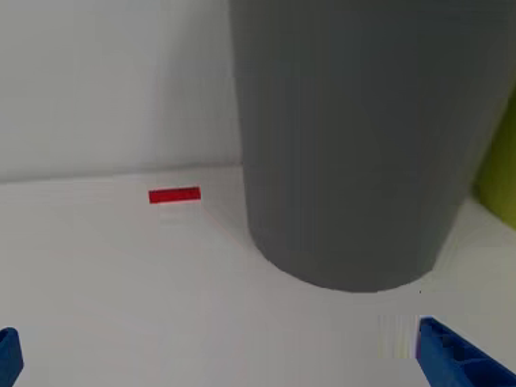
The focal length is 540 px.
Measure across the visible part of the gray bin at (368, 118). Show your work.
Actual size ≈ 16.4 cm
Opposite edges: (236, 96), (509, 96)
Apparent size = 509 − 236 = 273 px
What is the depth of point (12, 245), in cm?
42.4
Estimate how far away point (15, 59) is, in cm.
43.4
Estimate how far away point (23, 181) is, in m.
0.495
